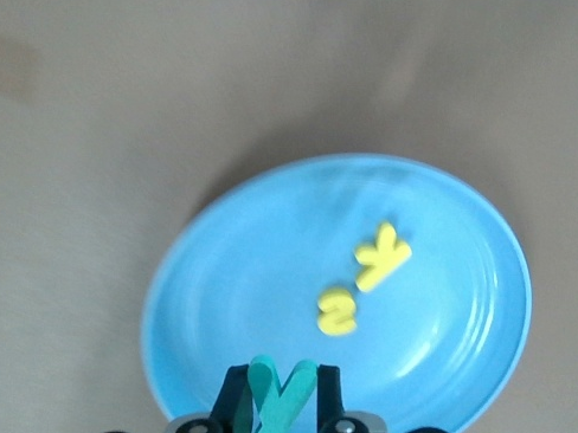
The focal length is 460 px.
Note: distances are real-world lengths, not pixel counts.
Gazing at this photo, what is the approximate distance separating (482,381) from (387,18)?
20.2 centimetres

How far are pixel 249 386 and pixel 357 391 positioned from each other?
0.440 feet

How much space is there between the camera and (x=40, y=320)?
0.235 metres

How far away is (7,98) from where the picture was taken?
0.195m

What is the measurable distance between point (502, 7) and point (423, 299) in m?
0.148

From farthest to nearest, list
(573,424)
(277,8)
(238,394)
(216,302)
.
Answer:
(573,424) > (216,302) > (277,8) > (238,394)

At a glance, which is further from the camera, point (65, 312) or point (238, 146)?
point (65, 312)

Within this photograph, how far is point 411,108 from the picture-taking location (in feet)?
0.696

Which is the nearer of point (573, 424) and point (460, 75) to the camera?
point (460, 75)

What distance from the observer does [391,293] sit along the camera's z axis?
0.244 metres

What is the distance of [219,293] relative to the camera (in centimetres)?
23.3

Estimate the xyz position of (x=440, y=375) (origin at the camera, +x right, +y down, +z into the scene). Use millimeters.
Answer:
(89, 94, 264)

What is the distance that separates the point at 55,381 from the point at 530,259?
0.269 metres

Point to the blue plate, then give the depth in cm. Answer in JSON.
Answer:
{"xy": [451, 321], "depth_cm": 25.2}

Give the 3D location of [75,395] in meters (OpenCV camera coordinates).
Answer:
(-0.117, 0.098, 0.255)

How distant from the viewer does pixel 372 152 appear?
0.219 m

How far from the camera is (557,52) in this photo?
0.208 metres

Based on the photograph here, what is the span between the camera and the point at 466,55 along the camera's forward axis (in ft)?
0.672
